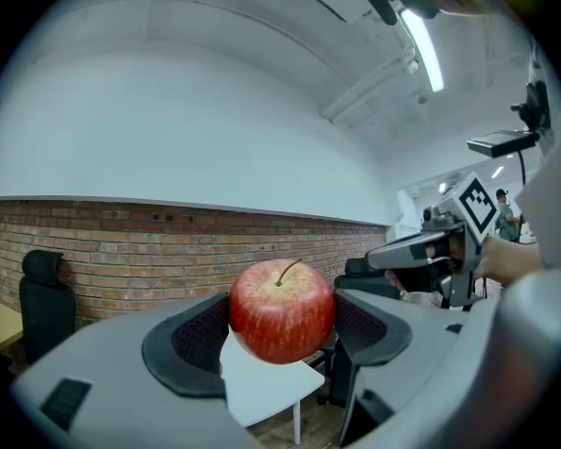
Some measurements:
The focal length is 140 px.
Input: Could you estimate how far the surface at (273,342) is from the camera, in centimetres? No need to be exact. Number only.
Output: 6
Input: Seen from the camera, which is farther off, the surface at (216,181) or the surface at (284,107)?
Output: surface at (284,107)
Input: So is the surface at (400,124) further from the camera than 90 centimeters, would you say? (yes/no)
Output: Yes
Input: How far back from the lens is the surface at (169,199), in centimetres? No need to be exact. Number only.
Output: 56
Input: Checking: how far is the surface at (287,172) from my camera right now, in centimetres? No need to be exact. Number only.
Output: 99
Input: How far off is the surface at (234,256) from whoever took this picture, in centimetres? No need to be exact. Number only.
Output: 83
